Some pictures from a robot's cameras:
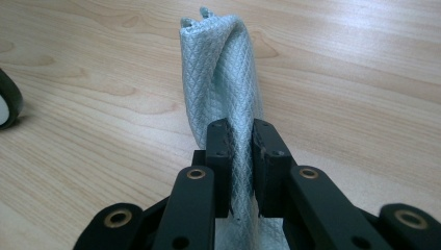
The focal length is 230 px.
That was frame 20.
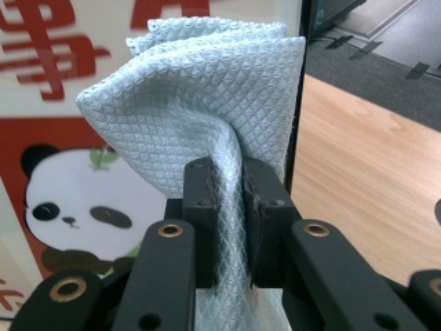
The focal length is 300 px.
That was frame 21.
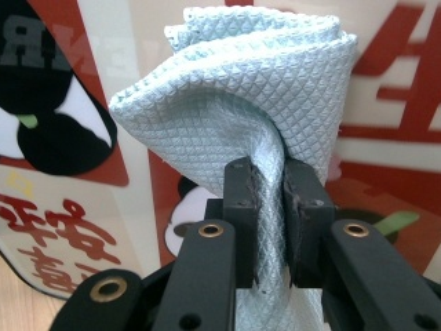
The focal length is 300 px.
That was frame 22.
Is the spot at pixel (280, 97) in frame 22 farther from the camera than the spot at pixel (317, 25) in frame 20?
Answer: No.
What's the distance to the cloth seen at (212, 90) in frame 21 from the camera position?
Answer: 0.086 m.
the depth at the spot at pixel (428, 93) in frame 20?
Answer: 0.126 m.
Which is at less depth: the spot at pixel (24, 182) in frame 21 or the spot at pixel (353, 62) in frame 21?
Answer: The spot at pixel (24, 182) in frame 21.
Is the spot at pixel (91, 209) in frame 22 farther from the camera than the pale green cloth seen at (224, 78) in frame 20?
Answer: Yes.
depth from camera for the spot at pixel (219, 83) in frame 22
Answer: 0.079 m.
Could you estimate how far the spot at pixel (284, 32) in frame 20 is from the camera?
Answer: 0.161 m.
